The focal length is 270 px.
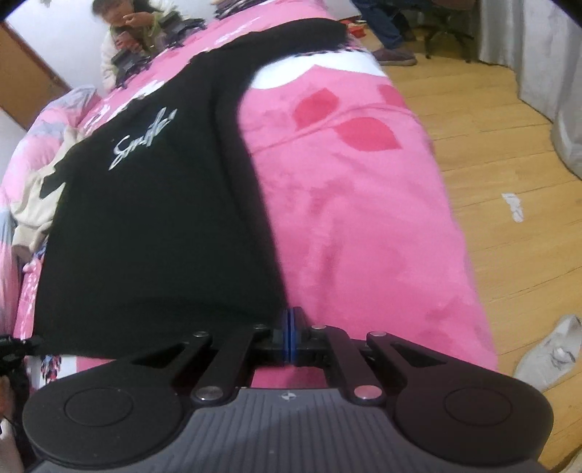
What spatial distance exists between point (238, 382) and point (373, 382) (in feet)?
0.12

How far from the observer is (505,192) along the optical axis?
0.61m

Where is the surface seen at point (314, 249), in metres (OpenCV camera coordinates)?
(0.017, 0.000, 0.179)

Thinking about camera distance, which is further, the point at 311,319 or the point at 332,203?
the point at 332,203

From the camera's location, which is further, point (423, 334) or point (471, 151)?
point (471, 151)

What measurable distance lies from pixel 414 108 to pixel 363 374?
1.09 metres

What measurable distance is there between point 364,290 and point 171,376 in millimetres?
124

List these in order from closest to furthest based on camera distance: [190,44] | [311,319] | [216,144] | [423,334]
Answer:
[423,334], [311,319], [216,144], [190,44]

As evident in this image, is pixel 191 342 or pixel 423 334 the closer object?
pixel 191 342

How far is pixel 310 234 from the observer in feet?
0.61

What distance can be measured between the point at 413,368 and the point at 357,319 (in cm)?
8.9

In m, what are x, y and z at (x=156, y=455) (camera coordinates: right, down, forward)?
(-0.024, 0.038, 0.035)

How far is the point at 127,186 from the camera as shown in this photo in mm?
310

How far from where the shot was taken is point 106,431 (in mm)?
36

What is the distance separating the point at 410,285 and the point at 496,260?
2.095ft

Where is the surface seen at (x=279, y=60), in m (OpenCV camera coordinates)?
(-0.014, -0.274, 0.324)

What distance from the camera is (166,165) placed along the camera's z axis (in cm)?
29.2

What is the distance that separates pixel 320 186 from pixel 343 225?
0.127 ft

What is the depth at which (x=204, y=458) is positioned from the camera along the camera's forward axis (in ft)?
0.12

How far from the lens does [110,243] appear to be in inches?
10.61

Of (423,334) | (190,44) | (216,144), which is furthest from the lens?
(190,44)

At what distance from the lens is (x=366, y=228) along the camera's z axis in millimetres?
174

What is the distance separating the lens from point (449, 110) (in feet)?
2.65
